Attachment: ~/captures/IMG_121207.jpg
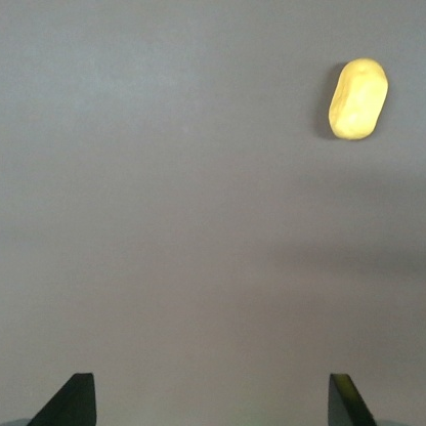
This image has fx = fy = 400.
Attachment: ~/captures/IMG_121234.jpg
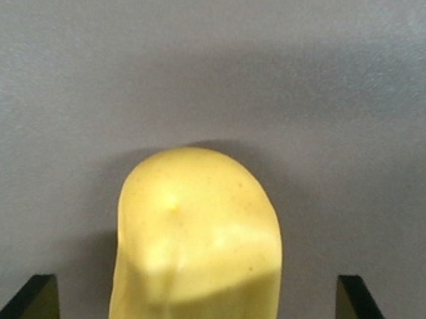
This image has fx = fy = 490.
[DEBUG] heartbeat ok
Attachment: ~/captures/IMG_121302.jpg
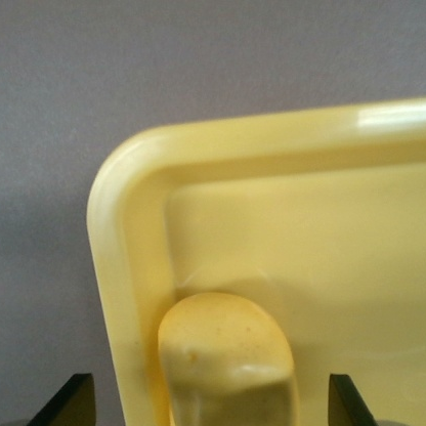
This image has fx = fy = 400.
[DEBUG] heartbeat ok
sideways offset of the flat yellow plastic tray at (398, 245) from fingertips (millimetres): right: 85
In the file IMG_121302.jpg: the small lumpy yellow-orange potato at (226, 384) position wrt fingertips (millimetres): right: 6, up: 8 and back: 2
